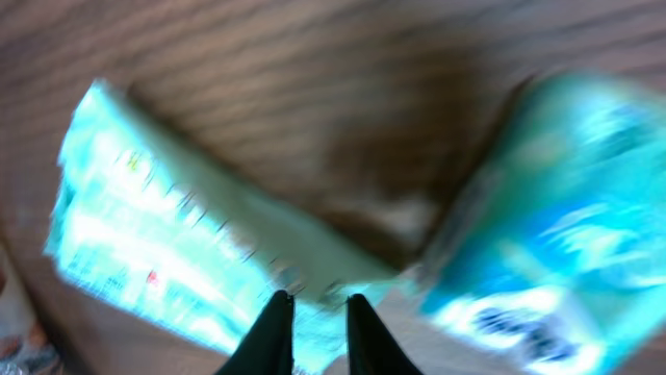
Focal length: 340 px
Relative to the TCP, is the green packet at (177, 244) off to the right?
No
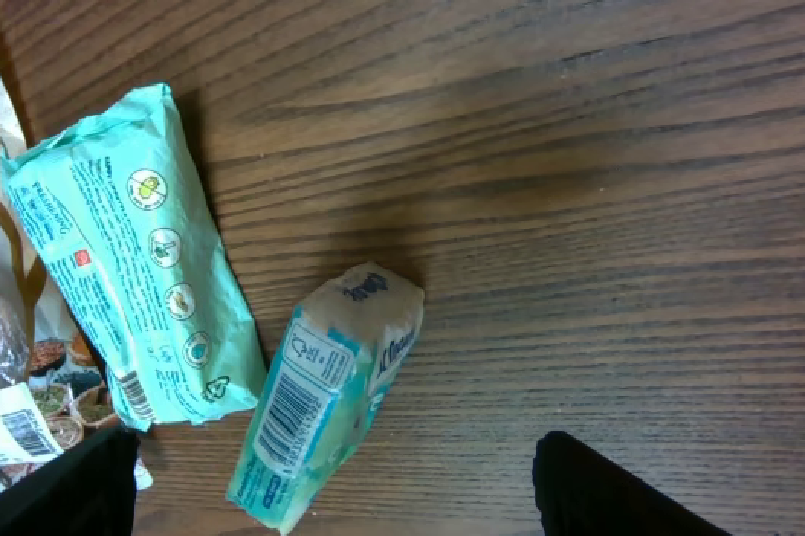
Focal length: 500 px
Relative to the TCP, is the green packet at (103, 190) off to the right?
No
